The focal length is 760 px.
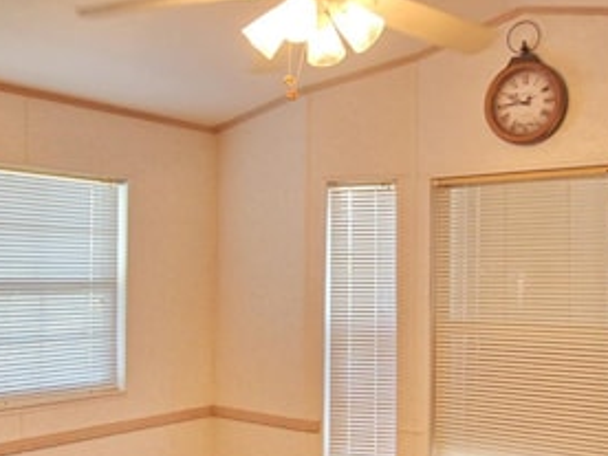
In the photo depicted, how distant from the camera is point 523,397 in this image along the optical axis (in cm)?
337

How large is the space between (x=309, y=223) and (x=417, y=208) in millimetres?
603

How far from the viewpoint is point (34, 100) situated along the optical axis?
11.7ft

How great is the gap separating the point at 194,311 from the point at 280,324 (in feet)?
1.76

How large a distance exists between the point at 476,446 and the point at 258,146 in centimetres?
195

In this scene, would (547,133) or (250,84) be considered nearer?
(547,133)

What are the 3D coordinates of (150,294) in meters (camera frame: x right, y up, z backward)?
(-0.81, -0.35, -4.04)

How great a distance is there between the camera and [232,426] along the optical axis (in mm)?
4198

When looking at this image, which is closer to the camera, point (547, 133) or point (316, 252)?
point (547, 133)

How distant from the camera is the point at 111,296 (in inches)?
155

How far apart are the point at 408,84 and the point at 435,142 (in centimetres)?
33

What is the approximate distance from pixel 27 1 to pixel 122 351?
1.85 metres

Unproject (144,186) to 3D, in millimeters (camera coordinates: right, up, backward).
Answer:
(-841, 217, -4031)

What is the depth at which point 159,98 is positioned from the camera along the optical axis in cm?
385

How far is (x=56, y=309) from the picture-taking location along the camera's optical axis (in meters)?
3.69

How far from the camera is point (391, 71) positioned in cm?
377

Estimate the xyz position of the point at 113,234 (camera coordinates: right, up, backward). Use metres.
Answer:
(-0.99, -0.04, -3.95)

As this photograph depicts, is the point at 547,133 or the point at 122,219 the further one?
the point at 122,219

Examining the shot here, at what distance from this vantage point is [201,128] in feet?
14.2

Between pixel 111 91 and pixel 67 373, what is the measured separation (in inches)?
54.4

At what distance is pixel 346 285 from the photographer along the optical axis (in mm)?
3830
